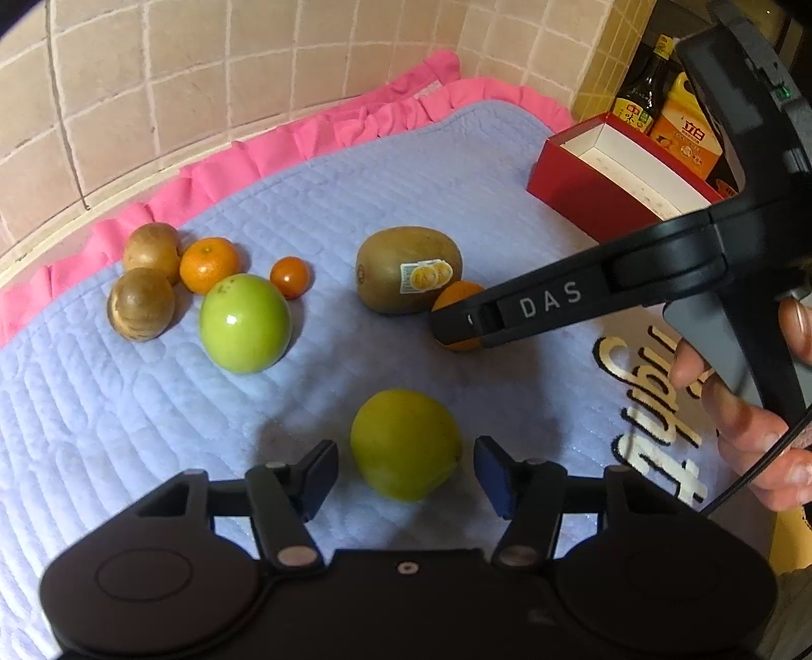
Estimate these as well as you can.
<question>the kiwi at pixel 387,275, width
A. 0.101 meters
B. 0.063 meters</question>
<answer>B</answer>
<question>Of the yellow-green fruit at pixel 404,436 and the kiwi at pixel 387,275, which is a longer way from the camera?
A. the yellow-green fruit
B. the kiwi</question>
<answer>B</answer>
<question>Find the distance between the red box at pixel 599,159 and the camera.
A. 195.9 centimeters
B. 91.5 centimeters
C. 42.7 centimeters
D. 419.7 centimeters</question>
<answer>C</answer>
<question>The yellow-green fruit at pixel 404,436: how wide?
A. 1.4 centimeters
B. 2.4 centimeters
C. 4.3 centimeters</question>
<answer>C</answer>
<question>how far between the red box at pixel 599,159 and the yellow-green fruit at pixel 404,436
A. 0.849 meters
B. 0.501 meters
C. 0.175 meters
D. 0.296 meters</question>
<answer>B</answer>
